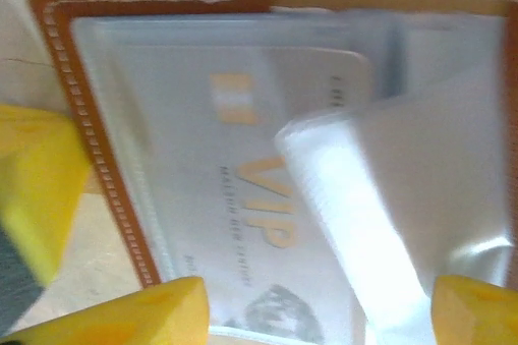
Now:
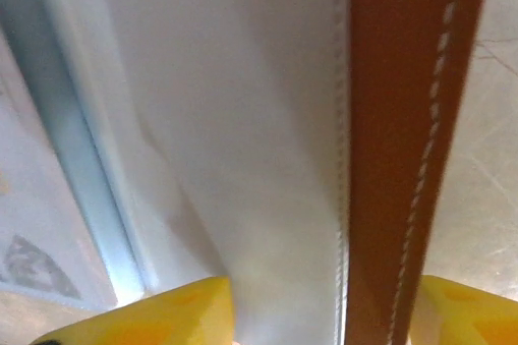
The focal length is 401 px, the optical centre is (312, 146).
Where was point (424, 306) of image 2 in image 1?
on the gripper
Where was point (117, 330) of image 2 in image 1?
on the gripper
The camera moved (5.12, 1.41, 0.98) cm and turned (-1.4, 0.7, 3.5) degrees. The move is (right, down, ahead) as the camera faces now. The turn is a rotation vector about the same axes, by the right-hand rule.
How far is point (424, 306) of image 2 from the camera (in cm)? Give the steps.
In image 1: it moves with the camera, so can't triangulate
Depth ≈ 7.8 cm
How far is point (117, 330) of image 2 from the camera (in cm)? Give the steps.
In image 1: it moves with the camera, so can't triangulate
Depth ≈ 6.9 cm
